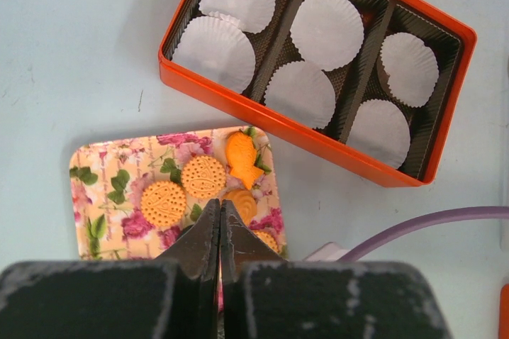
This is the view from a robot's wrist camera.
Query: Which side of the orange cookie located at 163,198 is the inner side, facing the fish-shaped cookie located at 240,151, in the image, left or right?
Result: Right.
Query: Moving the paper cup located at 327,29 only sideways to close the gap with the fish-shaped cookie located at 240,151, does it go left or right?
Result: Left.
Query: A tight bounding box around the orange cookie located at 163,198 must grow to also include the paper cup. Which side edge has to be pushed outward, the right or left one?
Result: Right.
